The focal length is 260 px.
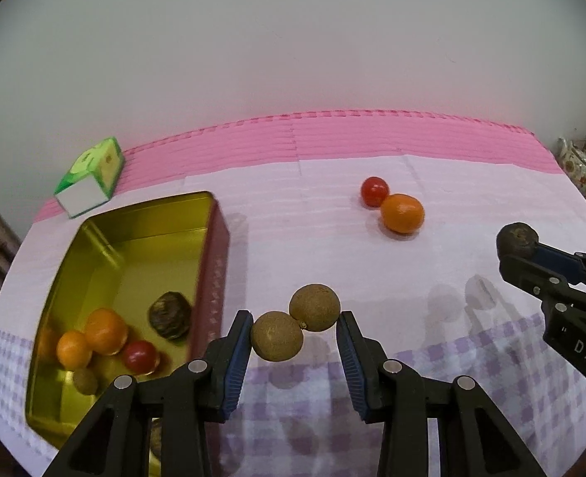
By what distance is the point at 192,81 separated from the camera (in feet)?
1.18

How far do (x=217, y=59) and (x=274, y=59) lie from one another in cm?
9.5

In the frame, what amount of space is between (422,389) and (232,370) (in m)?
0.06

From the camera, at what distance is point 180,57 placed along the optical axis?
12.62 inches

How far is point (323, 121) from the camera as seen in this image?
394mm

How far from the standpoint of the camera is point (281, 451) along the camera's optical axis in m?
0.12

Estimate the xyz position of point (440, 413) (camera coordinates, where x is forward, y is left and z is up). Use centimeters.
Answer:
(5.9, -4.9, -5.6)

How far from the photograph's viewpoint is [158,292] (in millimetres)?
210

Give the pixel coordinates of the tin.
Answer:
(85, 235)

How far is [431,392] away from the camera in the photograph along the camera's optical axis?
0.211 ft

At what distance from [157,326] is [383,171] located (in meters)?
0.29

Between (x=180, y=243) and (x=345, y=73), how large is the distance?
373 mm

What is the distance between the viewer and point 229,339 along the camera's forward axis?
0.303 feet

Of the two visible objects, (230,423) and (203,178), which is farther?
(203,178)

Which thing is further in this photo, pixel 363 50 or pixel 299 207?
pixel 363 50

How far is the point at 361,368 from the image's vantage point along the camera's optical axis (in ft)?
0.25

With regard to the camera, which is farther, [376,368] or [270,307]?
[270,307]

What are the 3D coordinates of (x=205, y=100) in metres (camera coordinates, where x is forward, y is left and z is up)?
(0.389, 0.155, 0.246)
